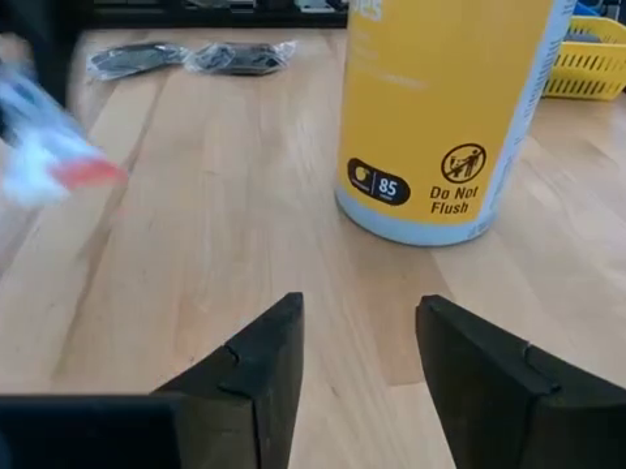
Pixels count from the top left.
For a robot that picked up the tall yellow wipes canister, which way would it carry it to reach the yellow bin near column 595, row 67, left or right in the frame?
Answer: right
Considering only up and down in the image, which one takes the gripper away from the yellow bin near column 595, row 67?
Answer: down
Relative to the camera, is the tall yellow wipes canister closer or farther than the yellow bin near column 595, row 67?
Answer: closer
